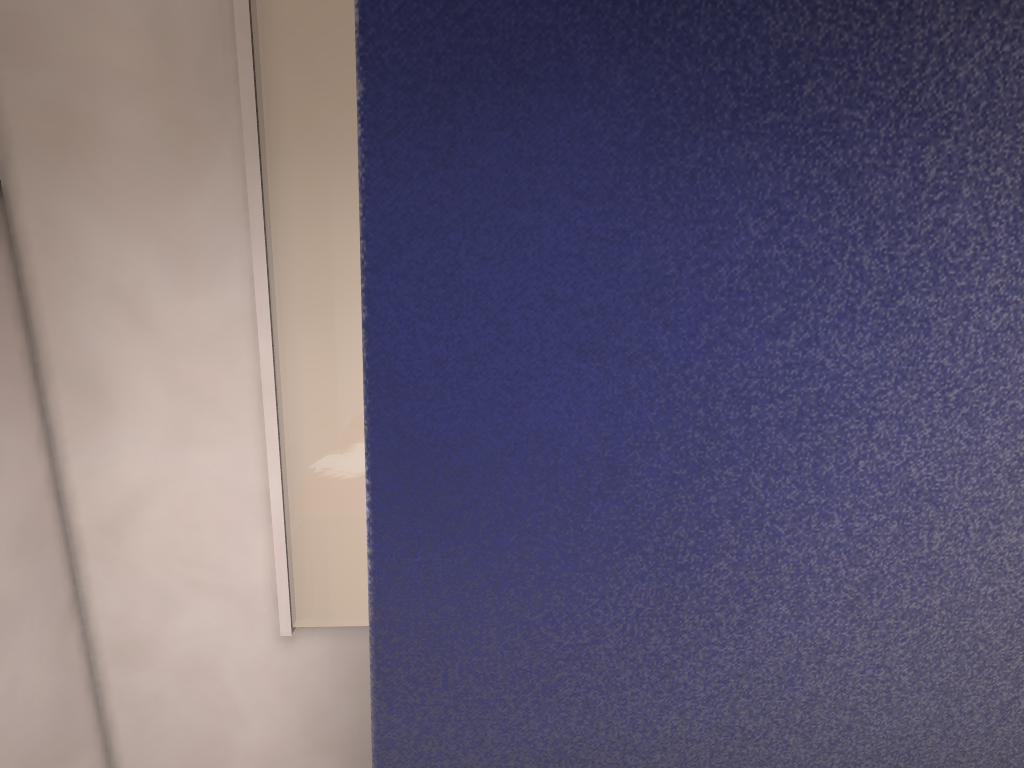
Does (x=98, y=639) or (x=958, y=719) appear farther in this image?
(x=98, y=639)

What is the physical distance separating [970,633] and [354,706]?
1676 millimetres

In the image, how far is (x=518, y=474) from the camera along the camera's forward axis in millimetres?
973

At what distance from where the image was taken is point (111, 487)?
1.29 metres

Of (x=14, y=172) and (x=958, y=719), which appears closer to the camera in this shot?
(x=14, y=172)

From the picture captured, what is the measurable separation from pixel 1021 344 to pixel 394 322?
1254 millimetres

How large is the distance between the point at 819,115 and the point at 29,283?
67.63 inches

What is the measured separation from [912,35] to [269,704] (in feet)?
7.29

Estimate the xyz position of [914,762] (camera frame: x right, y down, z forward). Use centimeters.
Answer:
(103.8, 97.6, 126.1)

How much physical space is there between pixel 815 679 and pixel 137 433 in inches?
70.36

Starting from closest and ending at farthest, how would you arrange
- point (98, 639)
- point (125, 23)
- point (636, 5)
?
point (636, 5) → point (125, 23) → point (98, 639)

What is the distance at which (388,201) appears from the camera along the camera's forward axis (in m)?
0.83

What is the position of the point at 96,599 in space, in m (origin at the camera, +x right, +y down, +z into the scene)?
(-1.158, 0.601, 1.363)

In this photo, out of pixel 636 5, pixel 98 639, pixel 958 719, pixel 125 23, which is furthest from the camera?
pixel 98 639

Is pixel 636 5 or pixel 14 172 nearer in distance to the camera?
pixel 636 5

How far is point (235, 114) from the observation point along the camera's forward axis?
110.4 centimetres

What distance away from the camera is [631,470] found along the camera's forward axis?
0.99 meters

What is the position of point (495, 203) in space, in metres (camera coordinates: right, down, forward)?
(-0.029, -0.312, 0.846)

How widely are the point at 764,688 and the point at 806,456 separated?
58.9cm

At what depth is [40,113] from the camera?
3.519 ft

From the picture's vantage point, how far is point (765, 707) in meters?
1.17

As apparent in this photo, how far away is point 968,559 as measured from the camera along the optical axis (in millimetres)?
1116

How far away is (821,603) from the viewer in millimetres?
1113
